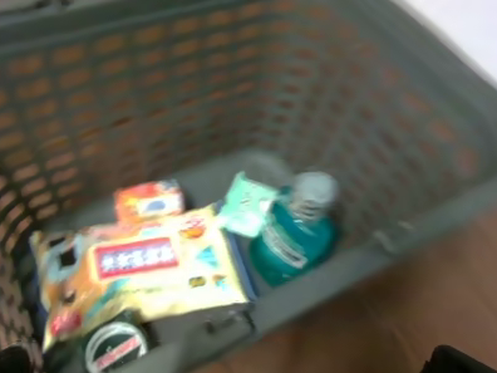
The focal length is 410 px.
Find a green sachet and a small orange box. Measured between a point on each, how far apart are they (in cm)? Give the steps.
Green sachet: pixel (247, 200), depth ~ 49.0 cm
Small orange box: pixel (149, 200), depth ~ 46.2 cm
Difference across the image ~ 11.2 cm
Depth difference = 49.0 - 46.2 = 2.8 cm
Distance = sqrt(difference across the image**2 + depth difference**2) = sqrt(11.2**2 + 2.8**2) = 11.5 cm
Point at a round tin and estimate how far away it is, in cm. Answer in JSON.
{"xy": [112, 349], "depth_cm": 38.7}
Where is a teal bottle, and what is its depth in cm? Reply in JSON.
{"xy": [295, 232], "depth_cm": 36.5}
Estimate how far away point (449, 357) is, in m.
0.083
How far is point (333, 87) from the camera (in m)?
0.426
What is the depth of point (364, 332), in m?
0.482
